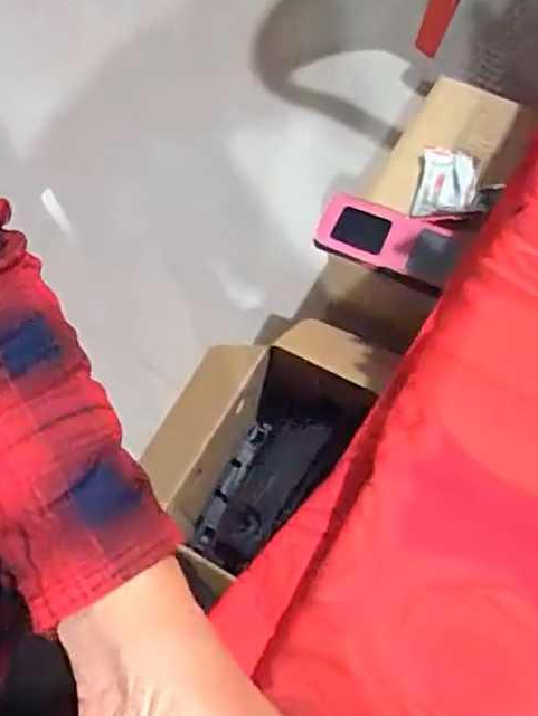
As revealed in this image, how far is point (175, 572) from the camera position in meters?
0.27

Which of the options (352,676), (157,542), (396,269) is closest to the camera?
(157,542)

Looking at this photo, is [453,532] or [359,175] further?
[359,175]

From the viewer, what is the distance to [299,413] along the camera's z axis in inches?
30.84

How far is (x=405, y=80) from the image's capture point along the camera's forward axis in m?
1.25

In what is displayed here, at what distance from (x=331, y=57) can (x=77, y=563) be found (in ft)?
4.20

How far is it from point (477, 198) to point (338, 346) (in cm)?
24.5

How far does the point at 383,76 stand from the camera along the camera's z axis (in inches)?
50.29

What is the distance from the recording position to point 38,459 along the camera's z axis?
272 mm

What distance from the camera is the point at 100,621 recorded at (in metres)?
0.26

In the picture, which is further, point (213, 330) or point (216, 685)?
point (213, 330)

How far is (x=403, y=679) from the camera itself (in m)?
0.32

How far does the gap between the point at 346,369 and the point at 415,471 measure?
40.2cm

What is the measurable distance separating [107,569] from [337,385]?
51.7cm

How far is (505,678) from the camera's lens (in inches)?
12.51

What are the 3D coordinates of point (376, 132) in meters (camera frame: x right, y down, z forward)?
(0.186, -0.392, 1.187)

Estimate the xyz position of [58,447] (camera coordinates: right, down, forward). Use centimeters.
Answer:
(-8.5, 3.6, 27.7)

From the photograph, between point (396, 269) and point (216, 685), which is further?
point (396, 269)

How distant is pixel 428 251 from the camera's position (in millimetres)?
795

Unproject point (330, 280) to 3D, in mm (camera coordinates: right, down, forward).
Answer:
(81, -101, 903)

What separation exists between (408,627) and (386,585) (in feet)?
0.07

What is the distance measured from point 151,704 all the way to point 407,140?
1002mm

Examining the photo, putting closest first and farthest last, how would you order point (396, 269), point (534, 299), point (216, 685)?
point (216, 685), point (534, 299), point (396, 269)
